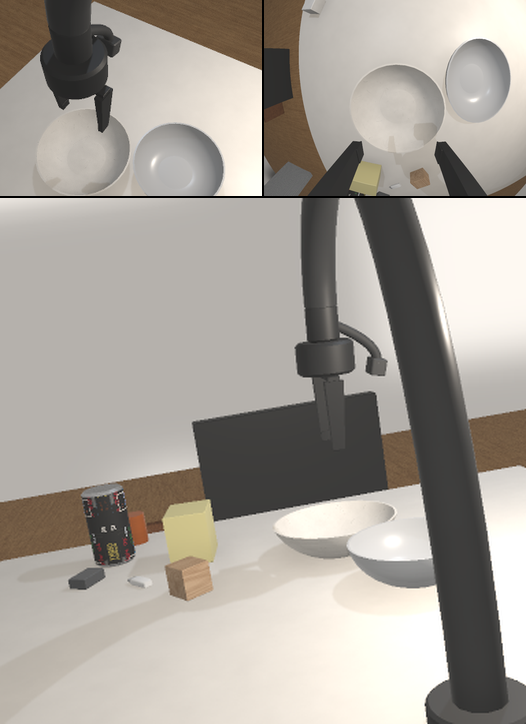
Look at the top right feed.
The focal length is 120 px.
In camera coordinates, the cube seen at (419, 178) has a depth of 26.5 centimeters.
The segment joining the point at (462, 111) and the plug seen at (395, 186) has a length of 31.8 centimeters.
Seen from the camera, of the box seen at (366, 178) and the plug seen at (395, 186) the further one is the plug.
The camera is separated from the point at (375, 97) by 24.8 centimeters.
